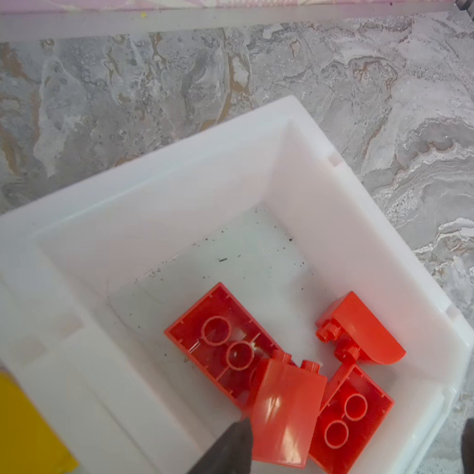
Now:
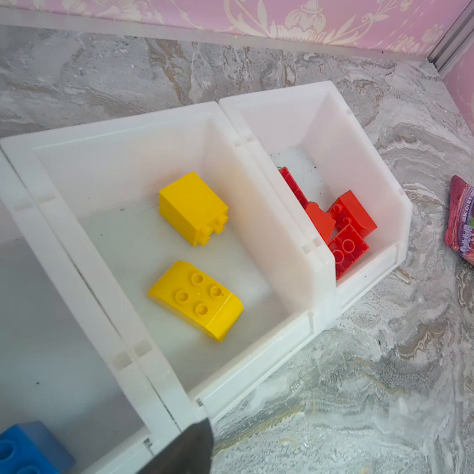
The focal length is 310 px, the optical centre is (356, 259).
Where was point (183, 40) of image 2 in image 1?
[23, 40]
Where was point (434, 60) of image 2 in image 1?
[467, 5]
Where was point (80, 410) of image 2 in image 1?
out of view
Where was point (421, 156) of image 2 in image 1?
[461, 169]
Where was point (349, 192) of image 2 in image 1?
[351, 297]
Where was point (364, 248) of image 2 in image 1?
[386, 404]
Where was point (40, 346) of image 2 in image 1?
out of view
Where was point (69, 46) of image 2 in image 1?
out of view
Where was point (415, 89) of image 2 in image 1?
[445, 57]
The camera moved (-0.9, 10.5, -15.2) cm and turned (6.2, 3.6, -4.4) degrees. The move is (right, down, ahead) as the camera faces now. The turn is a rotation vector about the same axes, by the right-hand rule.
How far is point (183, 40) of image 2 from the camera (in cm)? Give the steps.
Same point in image 1: (23, 40)
Lens distortion: small, but non-square pixels can throw off triangulation
Estimated depth ≈ 33.0 cm
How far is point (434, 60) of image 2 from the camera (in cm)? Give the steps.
Same point in image 1: (467, 5)
Lens distortion: small, but non-square pixels can throw off triangulation
Estimated depth ≈ 62.6 cm
